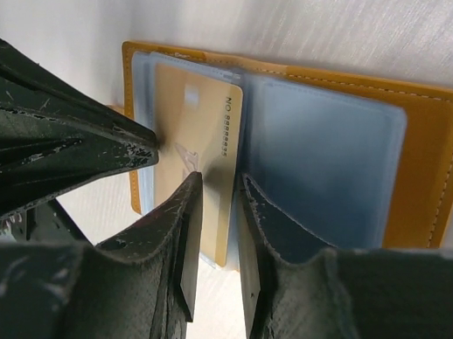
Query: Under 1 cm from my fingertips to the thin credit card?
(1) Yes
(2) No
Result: (2)
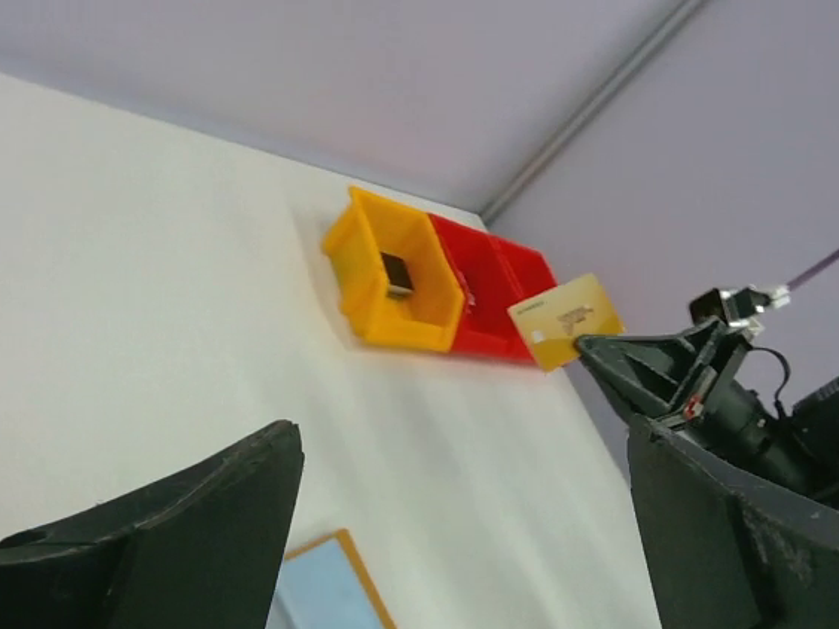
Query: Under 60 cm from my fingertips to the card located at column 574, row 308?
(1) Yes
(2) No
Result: (1)
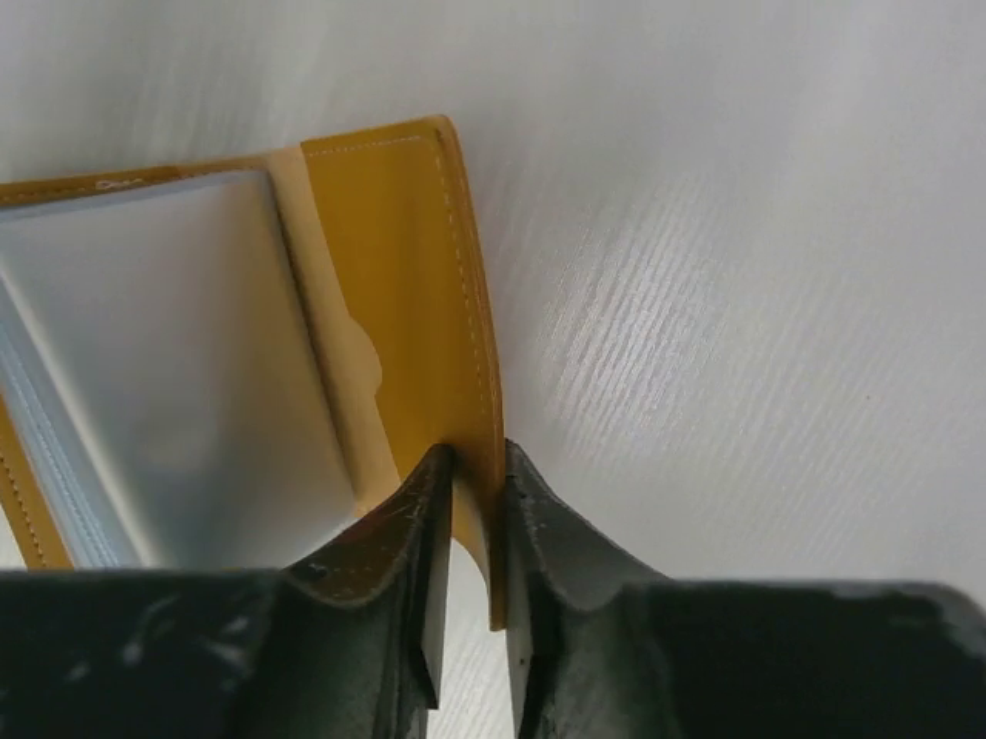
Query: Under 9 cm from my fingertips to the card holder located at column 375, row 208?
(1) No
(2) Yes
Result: (2)
